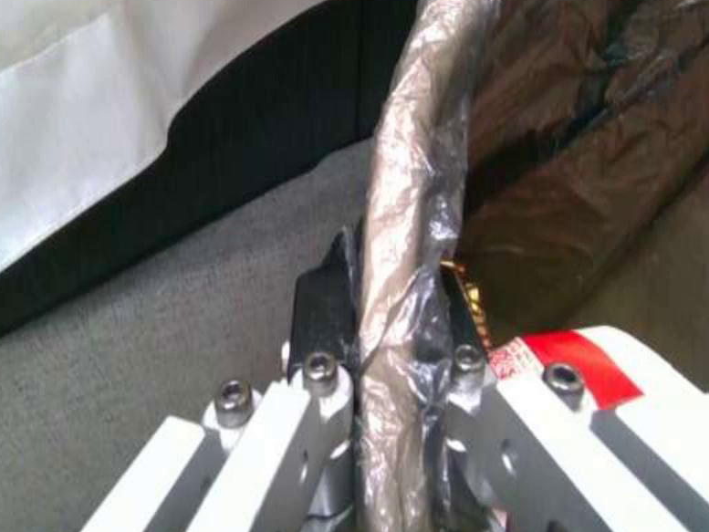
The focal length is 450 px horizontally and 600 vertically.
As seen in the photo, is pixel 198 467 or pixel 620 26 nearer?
pixel 198 467

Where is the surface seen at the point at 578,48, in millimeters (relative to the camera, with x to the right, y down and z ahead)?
(82, -60, 167)

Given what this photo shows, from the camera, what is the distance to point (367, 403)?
9.8 centimetres

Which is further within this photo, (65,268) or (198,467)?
(65,268)

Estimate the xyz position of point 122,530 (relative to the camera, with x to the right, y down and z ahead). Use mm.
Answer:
(-37, 32, 70)

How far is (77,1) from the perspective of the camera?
12.1cm

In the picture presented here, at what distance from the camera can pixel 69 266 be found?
20.1cm

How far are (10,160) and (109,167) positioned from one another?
2.8cm

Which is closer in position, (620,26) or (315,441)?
(315,441)

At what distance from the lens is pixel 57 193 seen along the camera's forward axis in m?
0.142

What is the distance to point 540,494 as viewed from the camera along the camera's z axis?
0.259ft

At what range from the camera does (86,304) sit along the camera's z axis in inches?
8.50

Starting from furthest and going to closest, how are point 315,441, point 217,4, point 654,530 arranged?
point 217,4, point 315,441, point 654,530

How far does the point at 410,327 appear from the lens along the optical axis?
0.101 m

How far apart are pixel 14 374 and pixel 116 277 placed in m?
0.063

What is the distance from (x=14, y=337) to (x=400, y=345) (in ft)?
0.669

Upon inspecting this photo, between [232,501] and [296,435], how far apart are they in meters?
0.016

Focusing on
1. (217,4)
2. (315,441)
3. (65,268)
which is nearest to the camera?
(315,441)

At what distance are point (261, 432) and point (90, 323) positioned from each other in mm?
182

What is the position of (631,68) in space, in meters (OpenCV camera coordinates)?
(0.109, -0.058, 0.178)

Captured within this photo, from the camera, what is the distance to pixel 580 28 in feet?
0.528

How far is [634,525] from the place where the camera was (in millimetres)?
65
